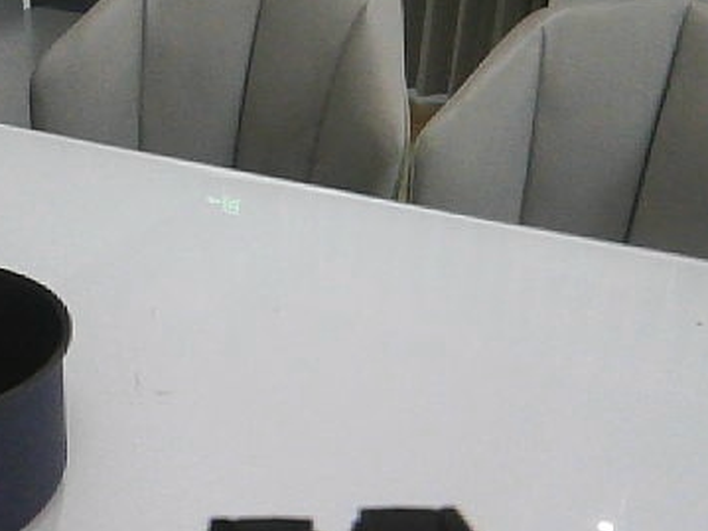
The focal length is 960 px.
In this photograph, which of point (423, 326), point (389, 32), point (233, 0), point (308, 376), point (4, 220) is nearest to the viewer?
point (308, 376)

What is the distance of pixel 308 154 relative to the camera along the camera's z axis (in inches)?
44.90

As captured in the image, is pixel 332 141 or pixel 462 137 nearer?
pixel 462 137

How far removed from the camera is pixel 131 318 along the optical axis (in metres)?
0.651

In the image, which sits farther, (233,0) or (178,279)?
(233,0)

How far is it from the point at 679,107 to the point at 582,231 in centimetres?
16.0

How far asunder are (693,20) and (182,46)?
0.574 m

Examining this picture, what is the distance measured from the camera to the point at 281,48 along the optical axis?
1.153 m

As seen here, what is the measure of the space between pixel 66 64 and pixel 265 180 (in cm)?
36.2

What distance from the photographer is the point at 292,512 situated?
1.553ft

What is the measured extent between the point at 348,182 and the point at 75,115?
0.336 meters

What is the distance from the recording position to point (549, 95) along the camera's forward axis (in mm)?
1057

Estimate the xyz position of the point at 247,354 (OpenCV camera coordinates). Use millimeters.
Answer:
(-69, 57, 617)

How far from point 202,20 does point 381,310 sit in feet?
2.020

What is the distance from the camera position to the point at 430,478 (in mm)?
511

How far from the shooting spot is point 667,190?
3.409ft

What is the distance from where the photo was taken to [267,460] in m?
0.513

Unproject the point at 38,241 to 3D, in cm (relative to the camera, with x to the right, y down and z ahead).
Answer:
(-24.8, -1.8, 75.7)

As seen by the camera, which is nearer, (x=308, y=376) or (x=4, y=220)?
(x=308, y=376)

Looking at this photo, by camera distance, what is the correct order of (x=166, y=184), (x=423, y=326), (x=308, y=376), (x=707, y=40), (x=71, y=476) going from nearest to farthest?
(x=71, y=476), (x=308, y=376), (x=423, y=326), (x=166, y=184), (x=707, y=40)

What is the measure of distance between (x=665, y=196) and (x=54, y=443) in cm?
77.0

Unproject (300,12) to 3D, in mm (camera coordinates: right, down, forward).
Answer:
(-62, -292, 1141)

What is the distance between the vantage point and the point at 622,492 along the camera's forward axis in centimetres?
51.4
